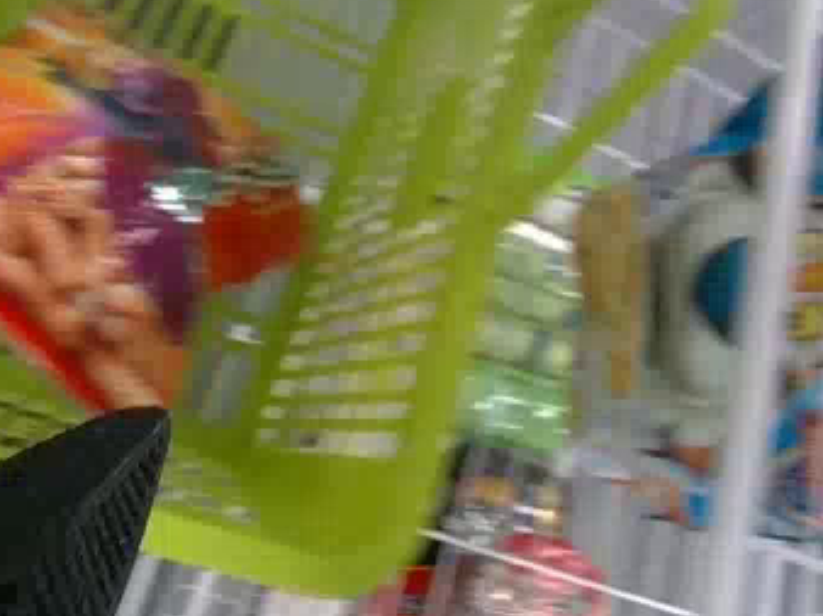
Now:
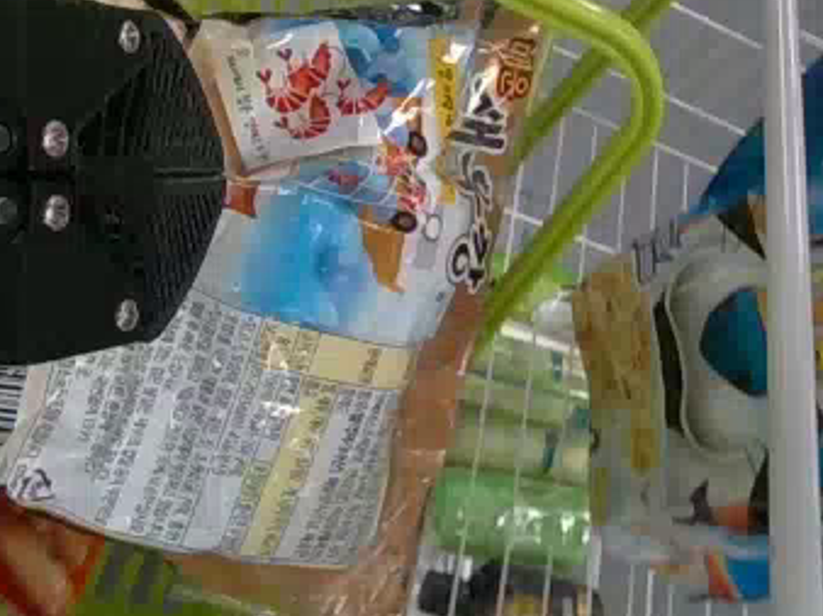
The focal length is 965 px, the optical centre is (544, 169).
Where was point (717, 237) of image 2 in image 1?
[725, 182]
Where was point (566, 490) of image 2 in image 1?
[547, 383]
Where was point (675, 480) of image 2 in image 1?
[645, 413]
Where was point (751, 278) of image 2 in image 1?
[749, 229]
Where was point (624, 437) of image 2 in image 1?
[604, 362]
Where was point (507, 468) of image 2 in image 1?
[495, 355]
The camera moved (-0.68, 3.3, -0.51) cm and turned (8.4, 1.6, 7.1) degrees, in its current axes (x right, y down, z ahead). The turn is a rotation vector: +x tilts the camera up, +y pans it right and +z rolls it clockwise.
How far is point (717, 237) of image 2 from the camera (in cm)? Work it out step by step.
In image 1: (725, 182)
Lens distortion: small
Without the rotation = (725, 182) rotated by (-8.4, -1.6, -7.1) degrees = (708, 303)
Disparity in y = 303 − 237 = 66 px
Pixels from centre = 303 − 169 = 134 px
Depth = (focal length × move down − pixels from centre × move ahead) ÷ disparity = (965 × 3.3 − 134 × (-0.51)) ÷ 66 = (3184.5 − (-68.34)) ÷ 66 = 3252.84 ÷ 66 = 49.3 cm
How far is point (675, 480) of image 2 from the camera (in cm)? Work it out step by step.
In image 1: (645, 413)
Lens distortion: small
Without the rotation = (645, 413) rotated by (-8.4, -1.6, -7.1) degrees = (662, 555)
Disparity in y = 555 − 480 = 75 px
Pixels from centre = 555 − 169 = 386 px
Depth = (focal length × move down − pixels from centre × move ahead) ÷ disparity = (965 × 3.3 − 386 × (-0.51)) ÷ 75 = (3184.5 − (-196.86)) ÷ 75 = 3381.36 ÷ 75 = 45.1 cm
